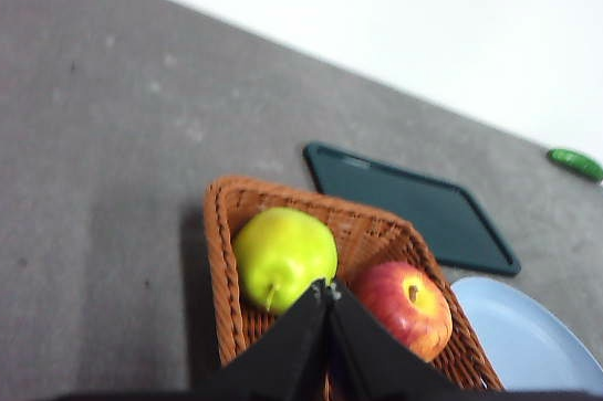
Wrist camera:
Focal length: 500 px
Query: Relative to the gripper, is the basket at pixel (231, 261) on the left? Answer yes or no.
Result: yes
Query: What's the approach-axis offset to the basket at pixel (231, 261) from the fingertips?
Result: 0.146 m along the approach axis.
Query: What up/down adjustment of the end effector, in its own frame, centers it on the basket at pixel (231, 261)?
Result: Shift 0.068 m down.
